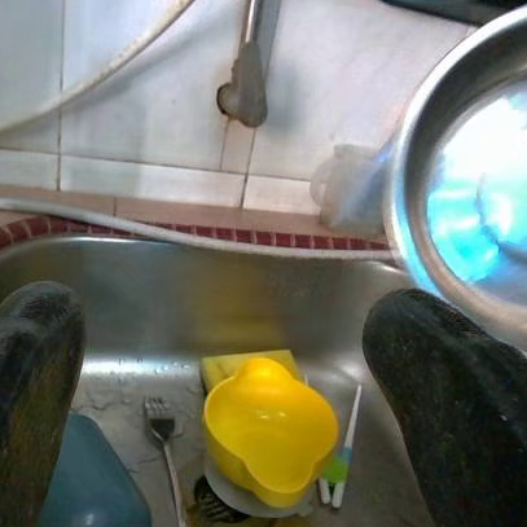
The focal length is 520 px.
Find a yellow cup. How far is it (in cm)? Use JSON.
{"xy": [267, 429], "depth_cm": 42.2}
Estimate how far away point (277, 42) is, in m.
0.495
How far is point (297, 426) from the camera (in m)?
0.424
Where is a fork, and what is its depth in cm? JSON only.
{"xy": [167, 462], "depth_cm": 43.7}
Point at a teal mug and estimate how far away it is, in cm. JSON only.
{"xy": [84, 515], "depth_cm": 31.0}
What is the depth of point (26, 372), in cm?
6.9
